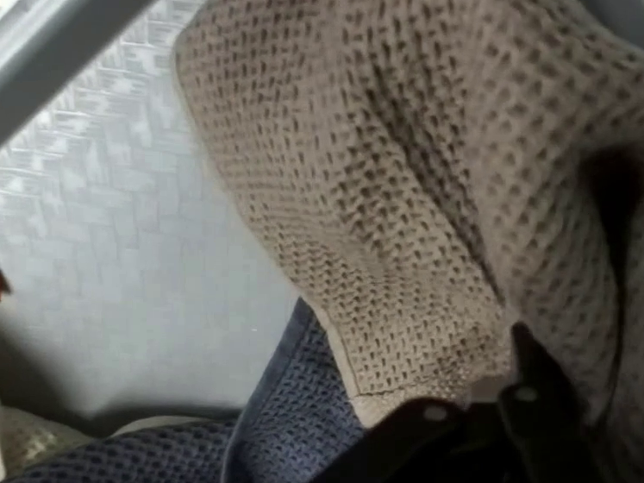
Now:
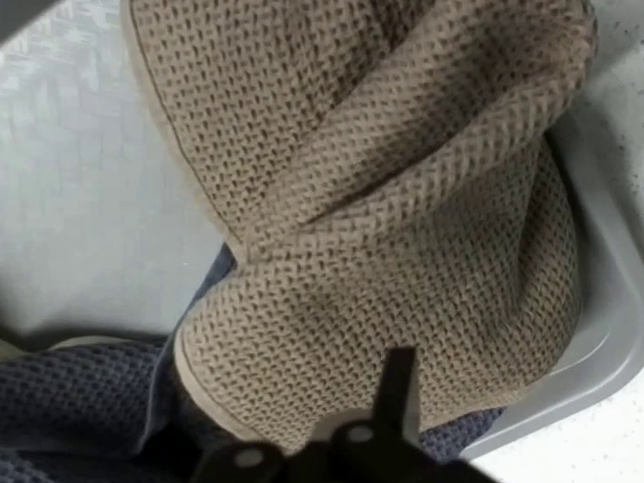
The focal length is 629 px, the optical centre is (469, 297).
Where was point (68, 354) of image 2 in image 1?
[132, 441]
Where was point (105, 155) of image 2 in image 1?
[162, 216]
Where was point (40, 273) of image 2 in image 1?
[101, 351]
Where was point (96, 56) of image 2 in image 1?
[146, 106]
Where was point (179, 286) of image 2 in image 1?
[249, 356]
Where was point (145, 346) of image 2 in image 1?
[214, 425]
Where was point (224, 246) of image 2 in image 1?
[300, 307]
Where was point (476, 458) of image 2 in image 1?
out of view
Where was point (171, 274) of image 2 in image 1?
[239, 343]
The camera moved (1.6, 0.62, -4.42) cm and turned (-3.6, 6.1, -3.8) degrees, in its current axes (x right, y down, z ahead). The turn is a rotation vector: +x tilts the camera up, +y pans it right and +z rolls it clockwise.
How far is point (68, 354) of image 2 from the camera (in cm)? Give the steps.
In image 1: (132, 441)
Lens distortion: small
Corrected for the turn = (132, 441) rotated by (3.6, -6.1, 3.8) degrees = (37, 382)
Disparity in x = 37 - 68 = -31 px
Pixels from centre = 37 - 469 = -432 px
Depth = (focal length * move right - pixels from centre * move ahead) / disparity = (629 * 1.6 - (-432) * (-4.42)) / (-31) = (1006.4 - 1909.44) / (-31) = -903.04 / (-31) = 29.1 cm
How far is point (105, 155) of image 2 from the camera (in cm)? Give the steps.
In image 1: (162, 216)
Lens distortion: small
Corrected for the turn = (162, 216) rotated by (3.6, -6.1, 3.8) degrees = (78, 145)
Disparity in x = 78 - 105 = -27 px
Pixels from centre = 78 - 469 = -391 px
Depth = (focal length * move right - pixels from centre * move ahead) / disparity = (629 * 1.6 - (-391) * (-4.42)) / (-27) = (1006.4 - 1728.22) / (-27) = -721.82 / (-27) = 26.7 cm
